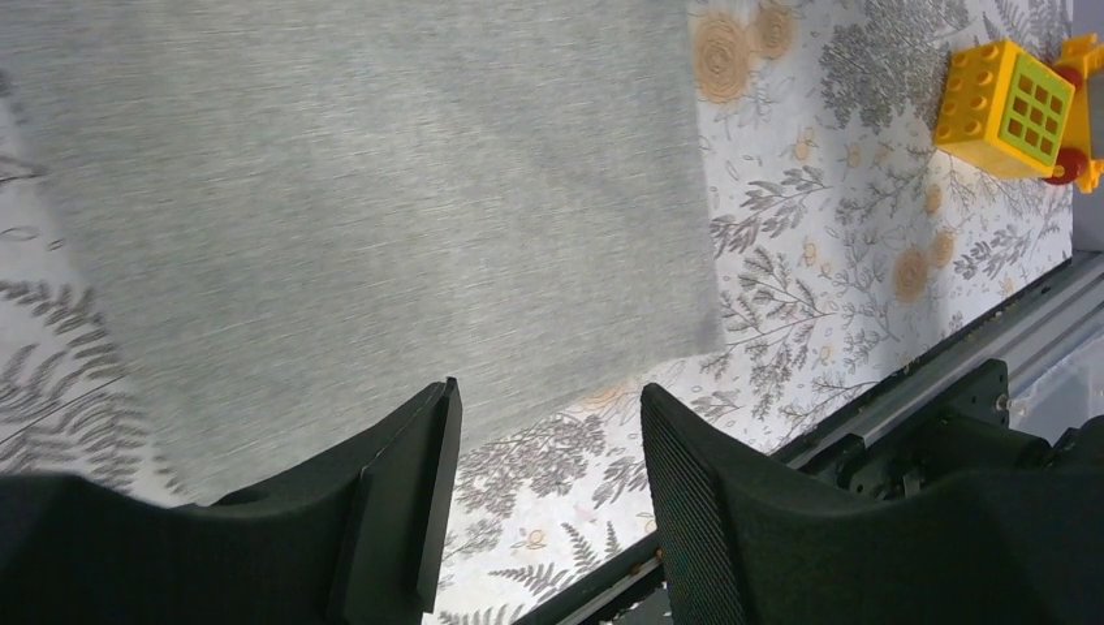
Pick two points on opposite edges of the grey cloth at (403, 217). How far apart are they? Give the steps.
Actual size ≈ 26.5 cm
Endpoints: (78, 254), (702, 184)
Apparent size = √((702 − 78)² + (254 − 184)²) = 628 px
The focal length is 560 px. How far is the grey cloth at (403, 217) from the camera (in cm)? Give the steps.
Depth = focal length × actual size / apparent size = 560 × 26.5 / 628 = 23.6 cm
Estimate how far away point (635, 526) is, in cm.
31.0
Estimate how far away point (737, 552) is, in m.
0.07
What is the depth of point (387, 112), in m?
0.22
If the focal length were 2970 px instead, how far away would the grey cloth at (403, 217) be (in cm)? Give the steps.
Depth = focal length × actual size / apparent size = 2970 × 26.5 / 628 = 125.3 cm
